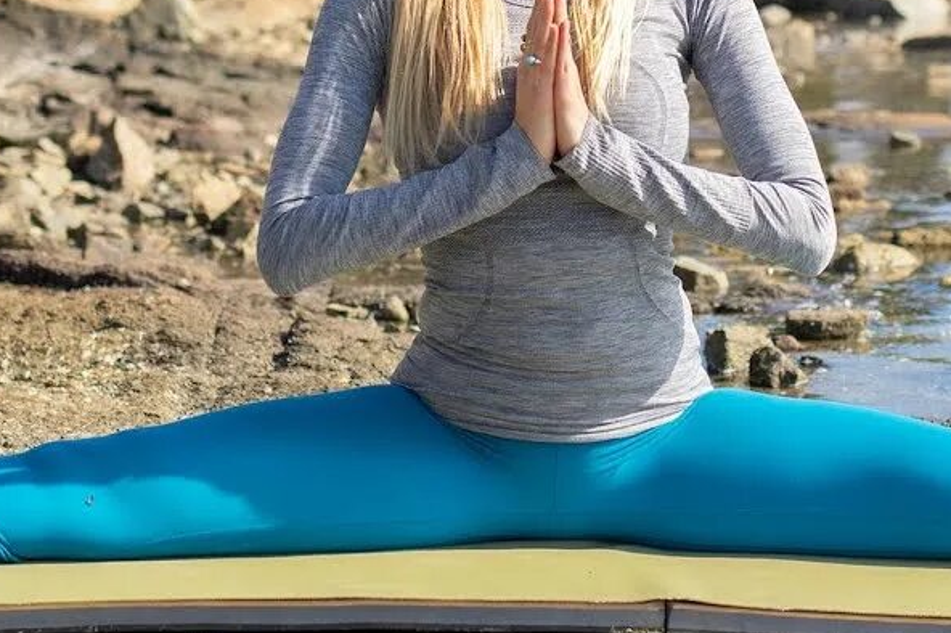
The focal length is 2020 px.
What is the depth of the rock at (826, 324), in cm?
593.4
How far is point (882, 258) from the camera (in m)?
7.082
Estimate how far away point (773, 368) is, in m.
5.324
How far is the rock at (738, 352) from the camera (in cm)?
546.5
